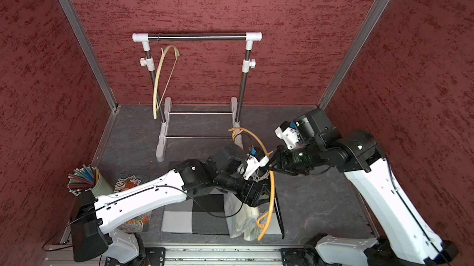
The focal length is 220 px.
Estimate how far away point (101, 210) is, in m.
0.417
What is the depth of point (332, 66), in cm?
107.4
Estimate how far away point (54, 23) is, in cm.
79.4
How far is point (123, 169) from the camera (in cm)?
98.4
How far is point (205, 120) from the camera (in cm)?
116.4
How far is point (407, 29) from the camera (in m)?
0.738
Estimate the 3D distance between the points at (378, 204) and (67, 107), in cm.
101.4
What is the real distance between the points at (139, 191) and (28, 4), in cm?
69.8
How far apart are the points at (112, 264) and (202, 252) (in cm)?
31.0
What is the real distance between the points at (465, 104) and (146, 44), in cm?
94.1
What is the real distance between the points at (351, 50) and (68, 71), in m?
1.217
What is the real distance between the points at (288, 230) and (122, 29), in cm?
105.6
